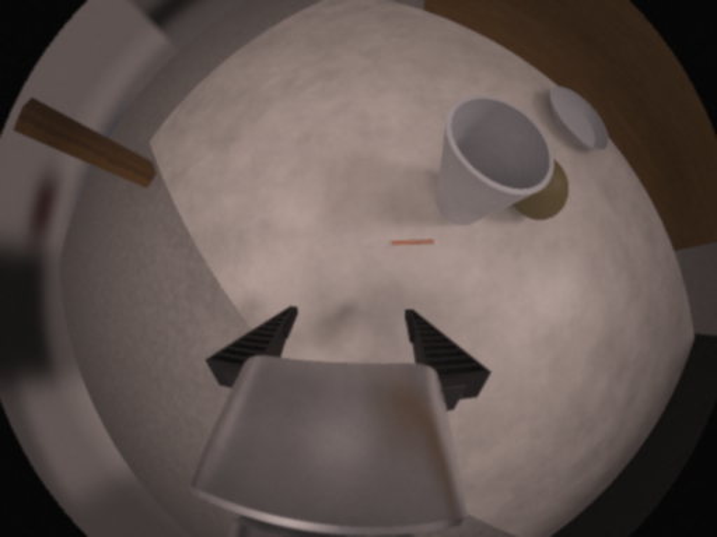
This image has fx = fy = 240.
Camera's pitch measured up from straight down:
9 degrees
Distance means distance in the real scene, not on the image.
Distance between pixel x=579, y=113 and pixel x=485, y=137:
0.253 metres
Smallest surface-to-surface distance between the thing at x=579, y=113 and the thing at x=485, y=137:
0.157 metres
